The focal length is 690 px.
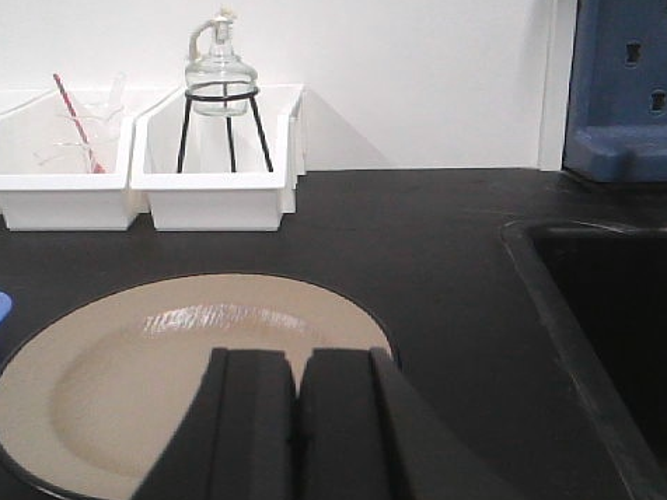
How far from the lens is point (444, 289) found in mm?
580

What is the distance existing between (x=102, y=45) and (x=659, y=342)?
2.323 feet

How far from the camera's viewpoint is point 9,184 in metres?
0.68

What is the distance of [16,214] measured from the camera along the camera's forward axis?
0.71 m

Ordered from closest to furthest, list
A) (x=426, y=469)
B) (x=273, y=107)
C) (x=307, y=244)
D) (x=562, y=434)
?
(x=426, y=469), (x=562, y=434), (x=307, y=244), (x=273, y=107)

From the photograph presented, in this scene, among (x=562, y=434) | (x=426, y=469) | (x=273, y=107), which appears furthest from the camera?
(x=273, y=107)

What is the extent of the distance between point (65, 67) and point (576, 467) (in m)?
0.74

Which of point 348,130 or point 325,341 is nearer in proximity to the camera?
point 325,341

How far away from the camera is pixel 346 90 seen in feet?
2.79

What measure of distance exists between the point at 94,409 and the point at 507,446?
232 millimetres

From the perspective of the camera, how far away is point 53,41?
32.81 inches

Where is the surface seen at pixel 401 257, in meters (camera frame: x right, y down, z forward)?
(0.062, 0.006, 0.640)

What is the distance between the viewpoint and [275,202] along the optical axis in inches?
26.85

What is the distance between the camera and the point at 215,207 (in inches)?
27.10

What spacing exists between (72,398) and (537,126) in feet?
2.17

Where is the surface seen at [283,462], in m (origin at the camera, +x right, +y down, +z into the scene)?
(-0.006, 0.026, 0.087)

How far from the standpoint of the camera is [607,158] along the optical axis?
2.486 ft

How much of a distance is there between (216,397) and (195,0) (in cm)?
79.4

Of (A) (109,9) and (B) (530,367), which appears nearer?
(B) (530,367)

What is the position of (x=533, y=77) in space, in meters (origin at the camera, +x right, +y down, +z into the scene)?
(0.239, -0.207, 0.839)

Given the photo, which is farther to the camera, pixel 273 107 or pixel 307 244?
pixel 273 107

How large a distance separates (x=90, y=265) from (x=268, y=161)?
0.21 meters

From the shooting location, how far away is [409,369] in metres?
0.47
